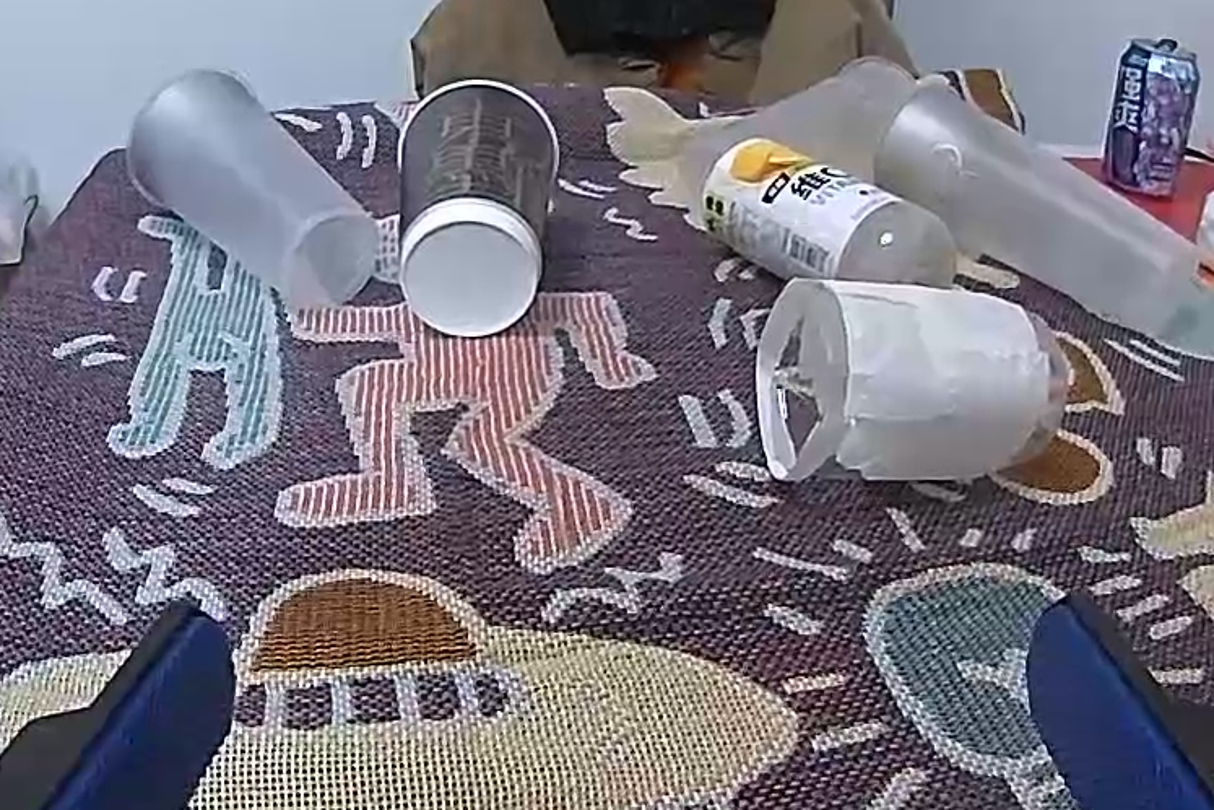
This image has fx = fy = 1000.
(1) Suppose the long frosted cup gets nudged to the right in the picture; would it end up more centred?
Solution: No
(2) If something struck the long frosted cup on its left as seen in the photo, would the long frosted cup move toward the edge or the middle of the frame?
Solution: The edge
